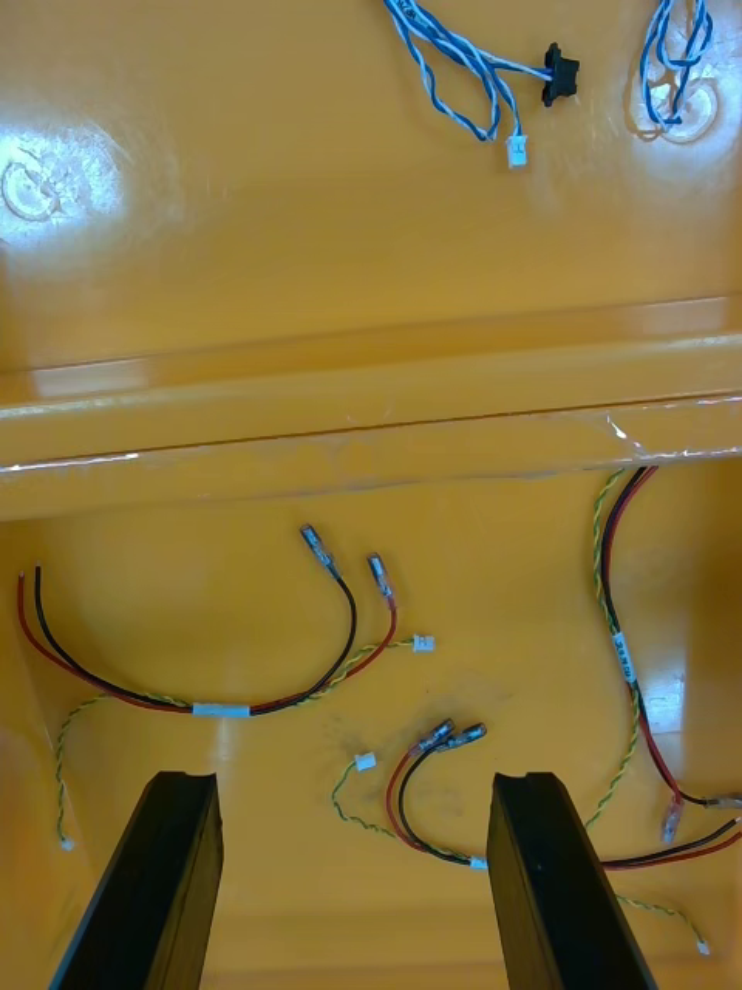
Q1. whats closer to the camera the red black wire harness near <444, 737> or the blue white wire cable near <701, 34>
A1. blue white wire cable

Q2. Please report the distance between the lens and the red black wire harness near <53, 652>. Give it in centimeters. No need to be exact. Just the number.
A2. 25

